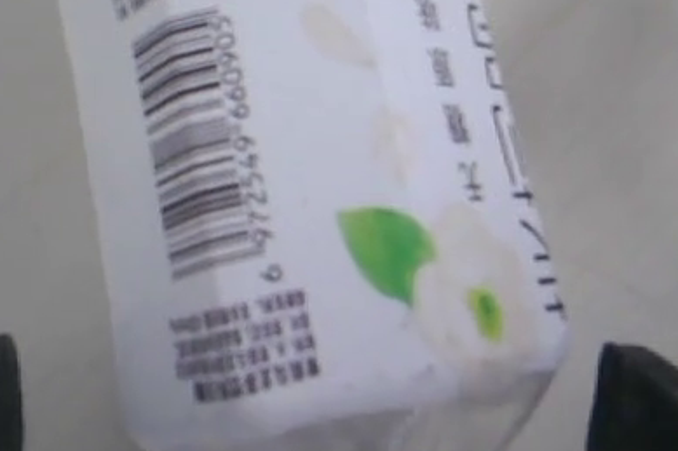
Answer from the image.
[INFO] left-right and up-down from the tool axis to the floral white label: Left 1 mm / up 39 mm
